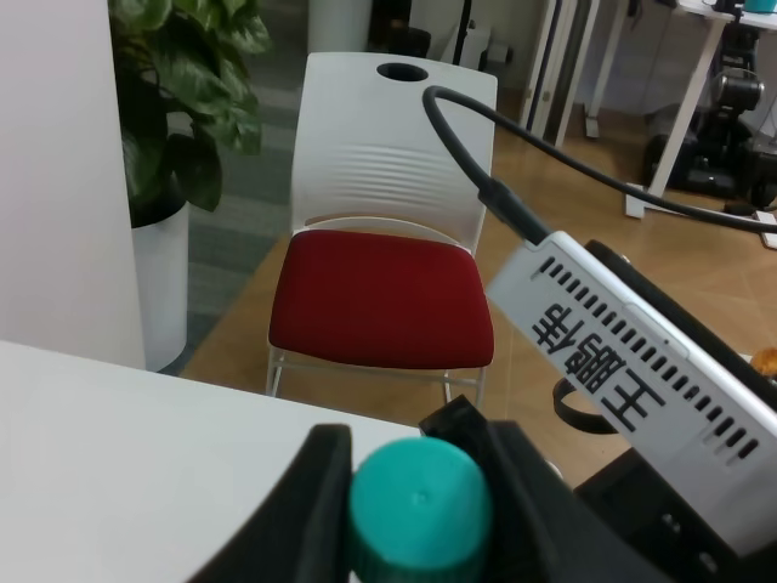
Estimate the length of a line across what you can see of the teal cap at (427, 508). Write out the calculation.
Real size ≈ 2.0 cm
Edge pixels: (349, 508), (492, 508)
Size in pixels = 492 - 349 = 143 px
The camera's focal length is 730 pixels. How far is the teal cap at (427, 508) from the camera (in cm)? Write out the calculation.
Distance from the camera = focal length · real size / size in pixels = 730 · 2.0 / 143 = 10.2 cm
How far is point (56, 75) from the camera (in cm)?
75.4
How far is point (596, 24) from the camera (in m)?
3.583
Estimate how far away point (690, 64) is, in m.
3.651
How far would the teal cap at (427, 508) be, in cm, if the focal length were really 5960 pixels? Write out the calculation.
Distance from the camera = focal length · real size / size in pixels = 5960 · 2.0 / 143 = 83.4 cm
